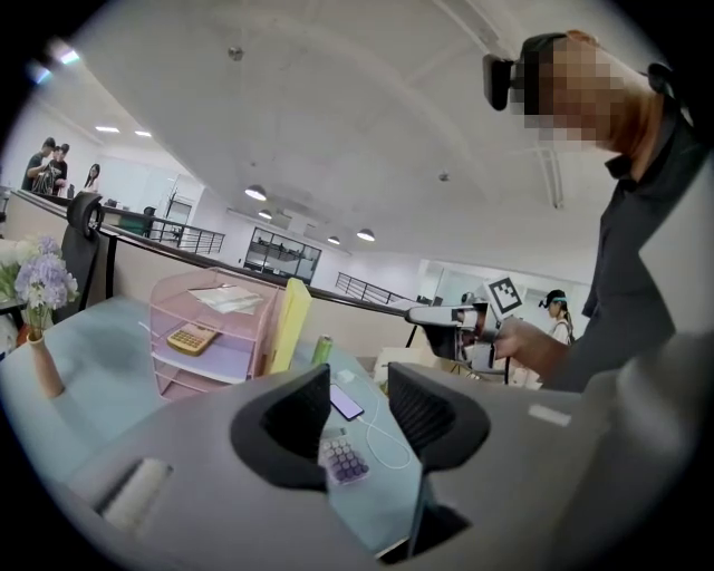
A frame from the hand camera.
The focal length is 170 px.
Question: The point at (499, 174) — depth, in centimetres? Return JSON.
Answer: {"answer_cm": 219.6}

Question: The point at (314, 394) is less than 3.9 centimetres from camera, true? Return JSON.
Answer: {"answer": false}

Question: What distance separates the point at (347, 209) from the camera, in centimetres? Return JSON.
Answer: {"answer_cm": 548.9}

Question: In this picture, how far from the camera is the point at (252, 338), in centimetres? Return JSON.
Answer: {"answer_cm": 26.4}

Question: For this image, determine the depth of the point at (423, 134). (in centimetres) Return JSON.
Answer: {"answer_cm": 211.1}

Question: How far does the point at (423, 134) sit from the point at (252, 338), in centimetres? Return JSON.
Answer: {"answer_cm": 335.8}

